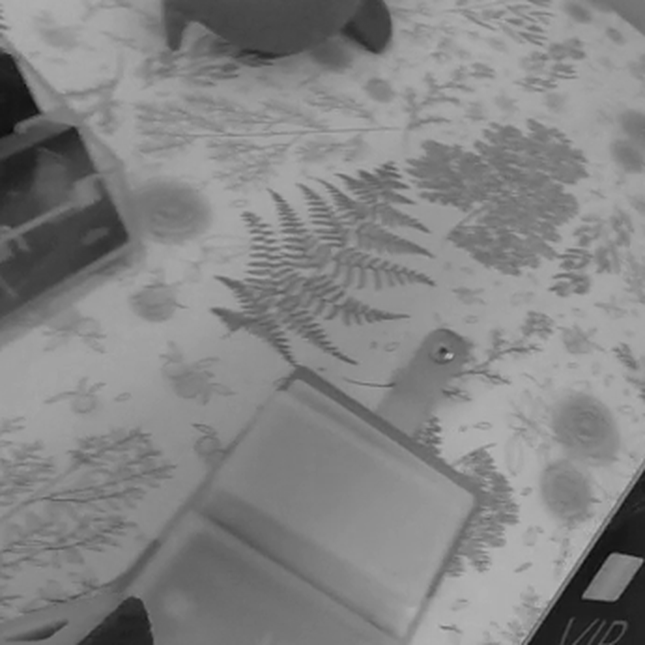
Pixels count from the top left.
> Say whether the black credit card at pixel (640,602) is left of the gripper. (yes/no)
No
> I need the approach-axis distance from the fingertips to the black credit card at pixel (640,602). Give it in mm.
23 mm
